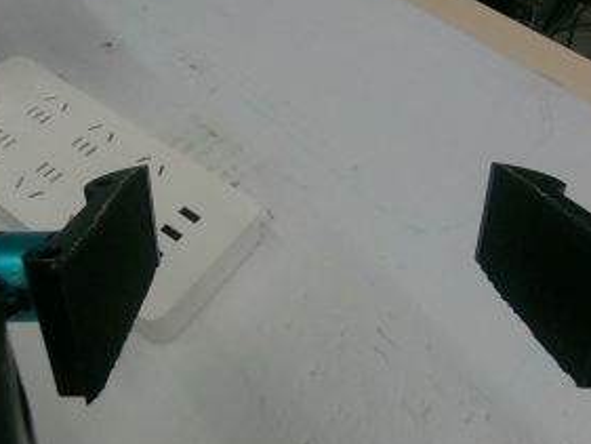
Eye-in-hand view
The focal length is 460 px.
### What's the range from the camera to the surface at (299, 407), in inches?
8.6 inches

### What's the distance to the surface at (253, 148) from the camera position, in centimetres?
31.0 centimetres

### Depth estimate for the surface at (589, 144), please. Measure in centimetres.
33.0 centimetres

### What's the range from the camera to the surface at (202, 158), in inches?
11.9 inches

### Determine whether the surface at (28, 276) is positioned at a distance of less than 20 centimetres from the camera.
yep

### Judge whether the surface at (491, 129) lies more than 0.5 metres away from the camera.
nope

